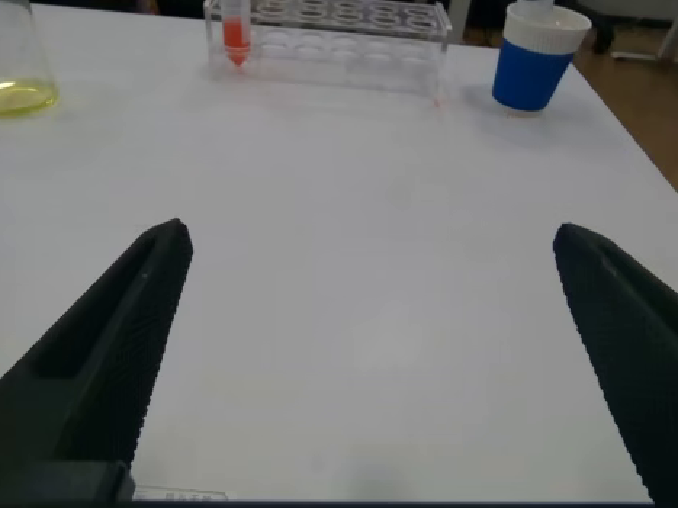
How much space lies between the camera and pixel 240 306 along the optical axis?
0.924 ft

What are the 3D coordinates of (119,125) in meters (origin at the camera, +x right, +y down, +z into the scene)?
(-0.193, -0.113, 0.413)

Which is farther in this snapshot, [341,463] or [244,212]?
[244,212]

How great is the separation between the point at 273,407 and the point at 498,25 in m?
3.212

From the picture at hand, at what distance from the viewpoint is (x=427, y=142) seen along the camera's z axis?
433 mm

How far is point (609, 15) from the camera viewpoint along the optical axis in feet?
10.332

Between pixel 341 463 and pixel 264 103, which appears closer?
pixel 341 463

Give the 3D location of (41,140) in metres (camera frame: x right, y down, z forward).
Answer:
(-0.247, -0.094, 0.388)

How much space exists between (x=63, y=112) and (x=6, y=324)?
0.241 metres

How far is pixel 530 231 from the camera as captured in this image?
1.166 ft

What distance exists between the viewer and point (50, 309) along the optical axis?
26.8 centimetres

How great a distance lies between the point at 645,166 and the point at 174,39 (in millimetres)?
521

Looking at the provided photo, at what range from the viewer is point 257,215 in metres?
0.342

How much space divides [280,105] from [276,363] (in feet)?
0.958

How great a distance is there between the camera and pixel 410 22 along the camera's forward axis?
1.561ft

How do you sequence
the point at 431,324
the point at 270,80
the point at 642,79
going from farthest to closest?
1. the point at 642,79
2. the point at 270,80
3. the point at 431,324

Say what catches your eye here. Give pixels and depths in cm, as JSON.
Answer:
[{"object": "table", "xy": [370, 209], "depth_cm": 35.8}]

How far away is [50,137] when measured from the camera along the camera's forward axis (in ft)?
1.288
